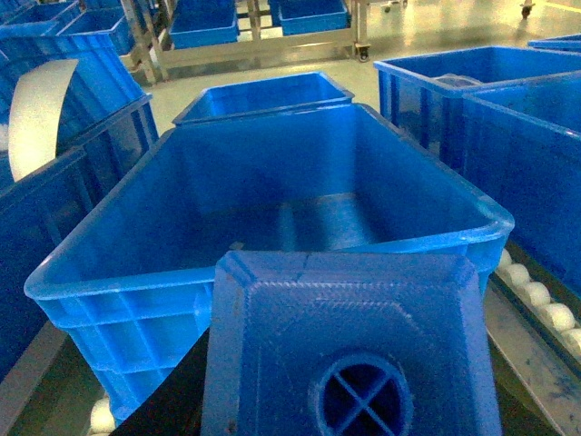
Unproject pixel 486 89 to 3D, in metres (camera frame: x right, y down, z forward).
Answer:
(0.295, -0.217, 0.575)

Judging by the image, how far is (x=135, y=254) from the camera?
379mm

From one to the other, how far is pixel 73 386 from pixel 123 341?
19.7 cm

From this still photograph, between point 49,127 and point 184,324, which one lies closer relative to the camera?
point 184,324

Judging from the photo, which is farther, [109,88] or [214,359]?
[109,88]

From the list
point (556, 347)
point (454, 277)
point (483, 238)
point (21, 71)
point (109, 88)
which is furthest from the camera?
point (109, 88)

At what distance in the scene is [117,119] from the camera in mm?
748

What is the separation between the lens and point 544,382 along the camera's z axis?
29.3 centimetres

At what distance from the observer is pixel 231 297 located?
62mm

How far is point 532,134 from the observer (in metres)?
0.421

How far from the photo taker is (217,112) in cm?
100.2

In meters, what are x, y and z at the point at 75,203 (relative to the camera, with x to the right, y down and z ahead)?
(-0.334, -0.036, 0.545)

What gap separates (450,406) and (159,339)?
0.759ft

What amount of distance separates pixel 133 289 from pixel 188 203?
39.9 cm

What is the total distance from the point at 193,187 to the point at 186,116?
0.539ft

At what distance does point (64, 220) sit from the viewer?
1.682ft

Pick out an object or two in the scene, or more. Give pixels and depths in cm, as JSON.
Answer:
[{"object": "blue crate", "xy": [272, 201], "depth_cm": 65.8}]

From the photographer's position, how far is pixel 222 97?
39.17 inches
